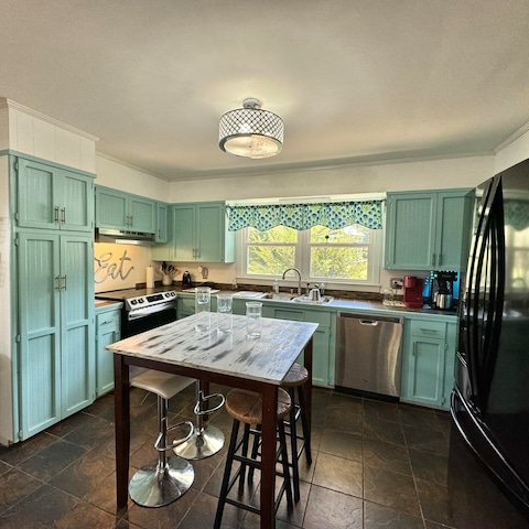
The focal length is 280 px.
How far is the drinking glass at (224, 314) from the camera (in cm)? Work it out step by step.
Endpoints: (224, 293), (224, 334)
Actual size: about 28.2 cm
Size in the image = 334 - 293 = 41 px
Depth = focal length * actual size / size in the image = 280 * 28.2 / 41 = 192.6 cm
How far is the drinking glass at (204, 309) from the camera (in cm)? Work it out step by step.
Endpoints: (202, 286), (202, 332)
Actual size: about 32.3 cm
Size in the image = 332 - 286 = 46 px
Depth = focal length * actual size / size in the image = 280 * 32.3 / 46 = 196.6 cm
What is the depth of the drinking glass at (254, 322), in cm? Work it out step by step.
Endpoints: (253, 301), (253, 339)
Actual size: about 24.9 cm
Size in the image = 339 - 301 = 38 px
Depth = focal length * actual size / size in the image = 280 * 24.9 / 38 = 183.5 cm
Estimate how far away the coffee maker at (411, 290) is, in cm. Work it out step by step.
Endpoints: (413, 275), (413, 308)
Actual size: about 34.8 cm
Size in the image = 308 - 275 = 33 px
Depth = focal length * actual size / size in the image = 280 * 34.8 / 33 = 295.3 cm
